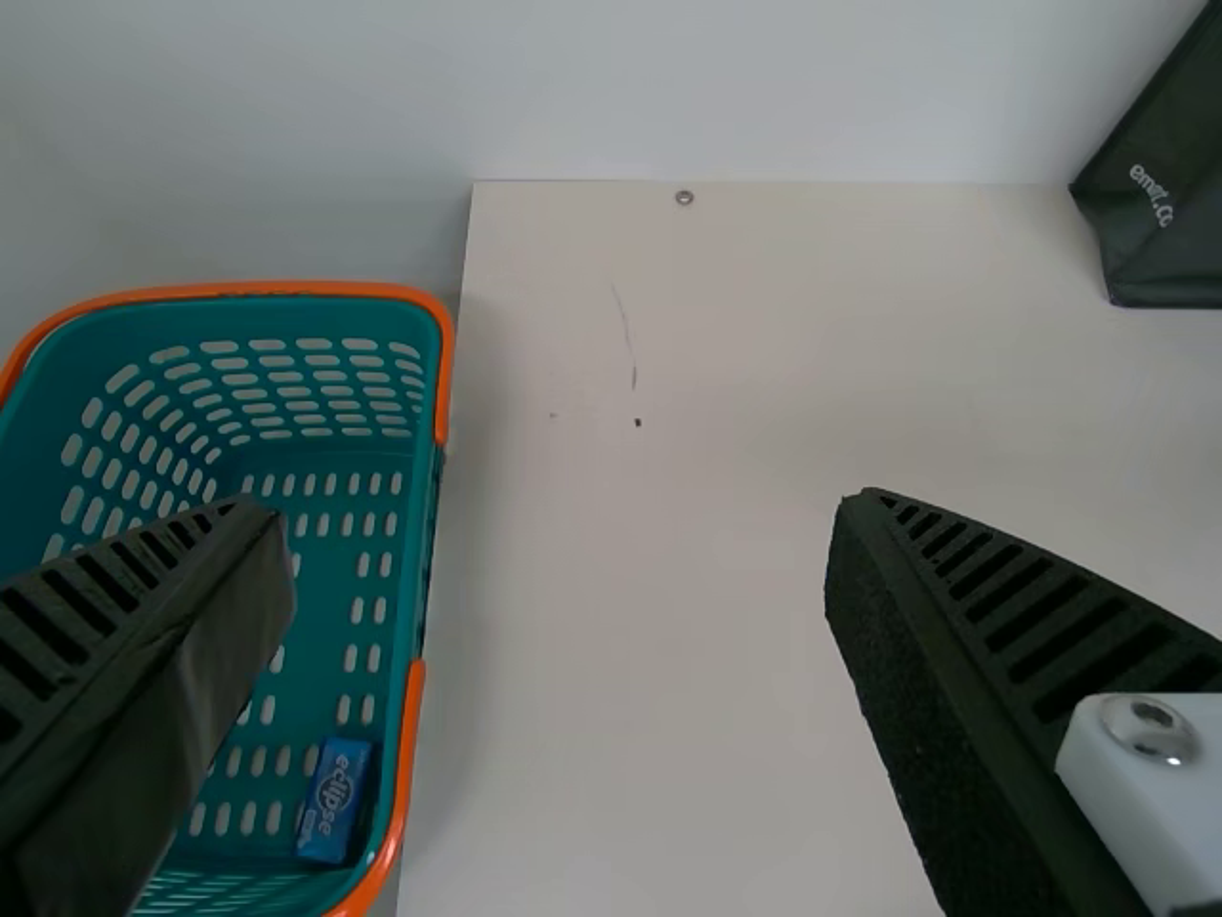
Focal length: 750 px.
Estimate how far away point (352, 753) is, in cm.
51.2
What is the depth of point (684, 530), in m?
0.466
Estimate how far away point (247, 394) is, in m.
0.579
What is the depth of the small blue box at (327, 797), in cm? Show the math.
Actual size ≈ 3.8 cm
Edge pixels: (308, 792), (360, 806)
Apparent size = sqrt((360 - 308)^2 + (806 - 792)^2) = 54 px
Depth = focal length * actual size / apparent size = 750 * 3.8 / 54 = 52.8 cm
